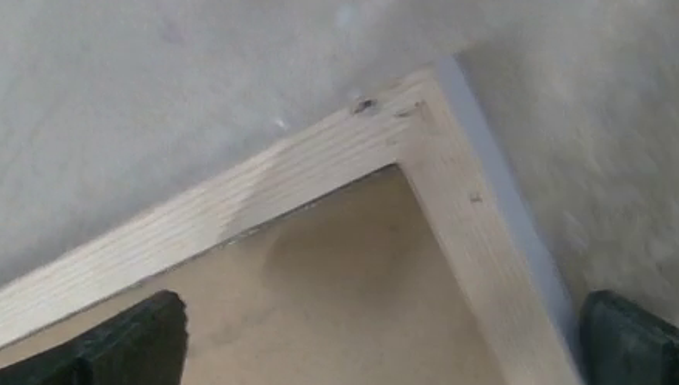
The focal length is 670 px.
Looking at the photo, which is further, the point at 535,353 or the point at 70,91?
the point at 70,91

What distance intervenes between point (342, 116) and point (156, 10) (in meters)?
0.056

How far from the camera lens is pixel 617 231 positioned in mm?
141

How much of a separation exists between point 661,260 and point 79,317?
0.159m

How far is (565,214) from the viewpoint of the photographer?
0.145 metres

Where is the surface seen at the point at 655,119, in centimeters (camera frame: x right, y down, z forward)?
(6.4, -1.5, 13.3)

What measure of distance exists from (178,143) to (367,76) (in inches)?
2.18

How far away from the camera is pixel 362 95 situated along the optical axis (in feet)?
0.513

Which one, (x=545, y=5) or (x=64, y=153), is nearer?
(x=545, y=5)

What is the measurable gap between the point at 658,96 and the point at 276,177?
8.7cm

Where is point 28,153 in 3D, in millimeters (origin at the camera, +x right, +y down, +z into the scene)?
(-89, -11, 200)

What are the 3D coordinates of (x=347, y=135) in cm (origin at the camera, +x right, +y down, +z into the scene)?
(0.2, -1.3, 15.4)

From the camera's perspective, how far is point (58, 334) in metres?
0.204

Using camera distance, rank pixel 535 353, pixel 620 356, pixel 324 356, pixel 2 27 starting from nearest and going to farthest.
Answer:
1. pixel 620 356
2. pixel 535 353
3. pixel 324 356
4. pixel 2 27

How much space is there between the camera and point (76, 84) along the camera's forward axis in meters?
0.188

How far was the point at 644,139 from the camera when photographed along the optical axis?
135 mm

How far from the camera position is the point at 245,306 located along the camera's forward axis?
17.6 centimetres

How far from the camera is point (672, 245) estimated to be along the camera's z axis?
13.7cm

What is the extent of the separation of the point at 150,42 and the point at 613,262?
0.407 feet

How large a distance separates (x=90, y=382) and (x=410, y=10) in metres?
0.098

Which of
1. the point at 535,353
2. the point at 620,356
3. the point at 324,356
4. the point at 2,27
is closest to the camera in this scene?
the point at 620,356

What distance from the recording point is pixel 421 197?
0.150 metres

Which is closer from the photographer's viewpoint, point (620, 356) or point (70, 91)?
point (620, 356)
